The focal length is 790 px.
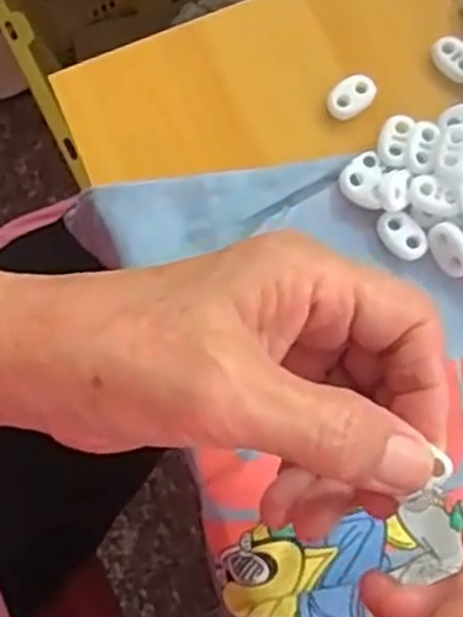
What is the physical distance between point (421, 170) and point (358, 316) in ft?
0.377

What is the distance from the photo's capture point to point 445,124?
31.6 centimetres

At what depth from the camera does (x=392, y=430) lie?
217 millimetres

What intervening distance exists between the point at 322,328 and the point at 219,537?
0.374ft

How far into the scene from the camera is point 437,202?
0.313m

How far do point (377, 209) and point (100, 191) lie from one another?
115 mm

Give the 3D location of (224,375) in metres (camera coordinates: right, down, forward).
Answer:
(-0.002, 0.016, 0.199)

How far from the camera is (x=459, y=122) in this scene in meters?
0.313

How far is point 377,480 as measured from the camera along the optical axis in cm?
21.7

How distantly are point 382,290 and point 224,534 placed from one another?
0.418 feet

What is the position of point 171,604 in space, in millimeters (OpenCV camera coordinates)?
(-57, 281, 807)

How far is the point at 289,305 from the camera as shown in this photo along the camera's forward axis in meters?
0.219

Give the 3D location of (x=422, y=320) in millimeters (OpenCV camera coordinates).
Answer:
(55, 3, 228)

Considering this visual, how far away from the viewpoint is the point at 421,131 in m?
0.317

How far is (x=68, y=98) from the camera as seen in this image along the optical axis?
1.133 ft

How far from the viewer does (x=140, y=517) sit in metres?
0.830

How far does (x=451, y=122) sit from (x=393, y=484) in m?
0.163
